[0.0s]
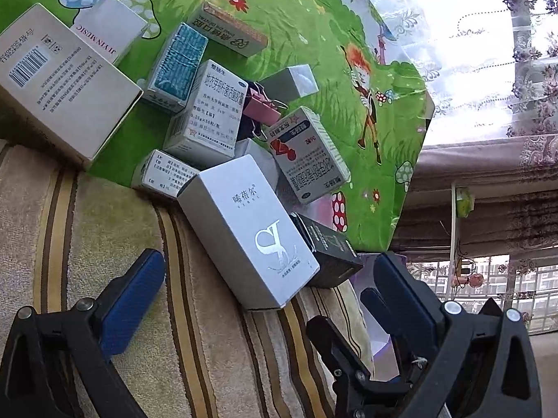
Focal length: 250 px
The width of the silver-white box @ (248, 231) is 0.052 m.
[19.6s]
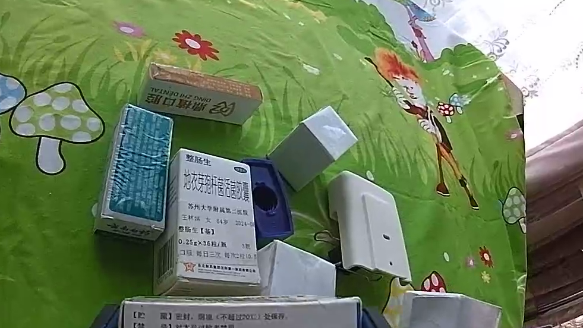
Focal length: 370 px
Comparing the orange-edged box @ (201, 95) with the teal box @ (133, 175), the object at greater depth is the orange-edged box.
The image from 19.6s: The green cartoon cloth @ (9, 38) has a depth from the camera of 0.201 m.
